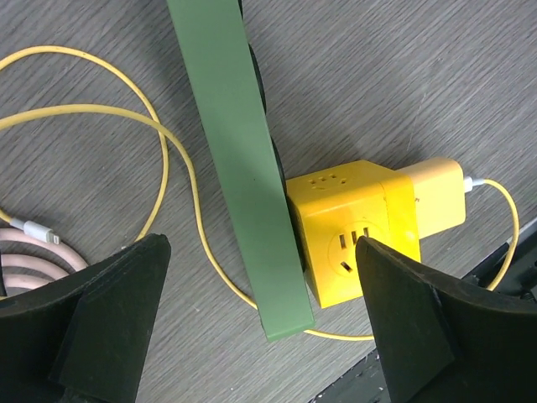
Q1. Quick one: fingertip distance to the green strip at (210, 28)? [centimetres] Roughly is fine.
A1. It measures 9 centimetres.

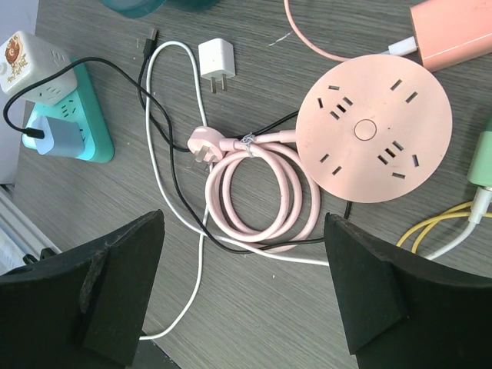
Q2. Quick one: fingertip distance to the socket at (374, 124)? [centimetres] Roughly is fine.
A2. It measures 12 centimetres.

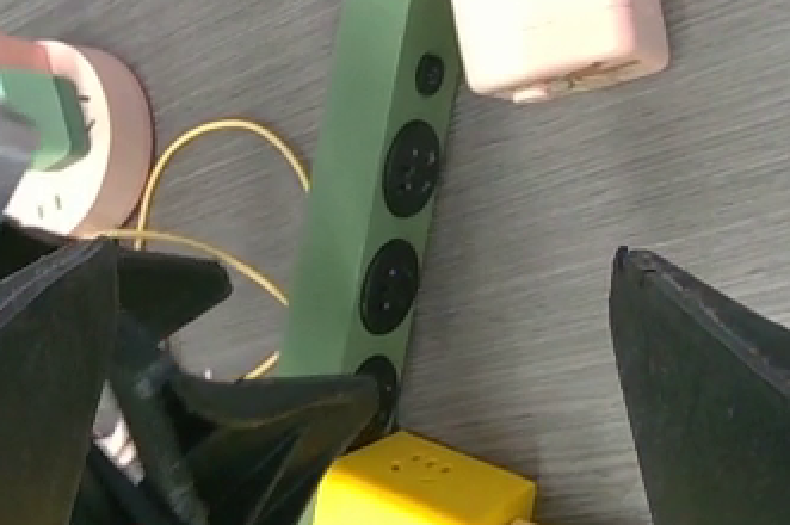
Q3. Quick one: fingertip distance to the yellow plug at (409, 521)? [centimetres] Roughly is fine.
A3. It measures 19 centimetres.

